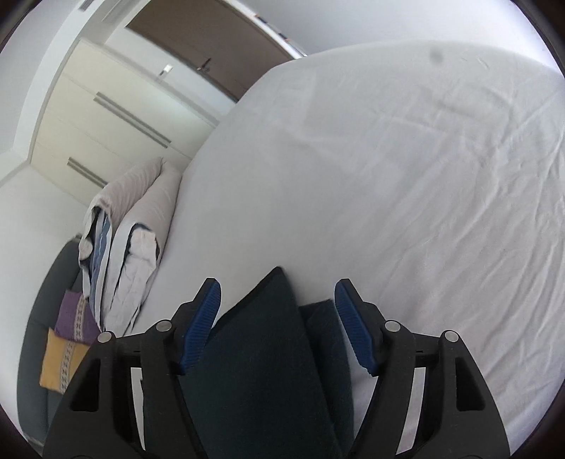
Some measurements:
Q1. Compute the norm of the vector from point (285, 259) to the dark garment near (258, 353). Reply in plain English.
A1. I'd say 97 millimeters.

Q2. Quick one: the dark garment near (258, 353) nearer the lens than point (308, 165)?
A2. yep

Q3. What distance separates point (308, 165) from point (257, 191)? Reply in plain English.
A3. They're about 97 millimeters apart.

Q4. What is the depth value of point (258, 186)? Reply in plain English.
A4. Its depth is about 335 millimeters.

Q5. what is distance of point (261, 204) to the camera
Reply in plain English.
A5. It's 304 millimeters away.

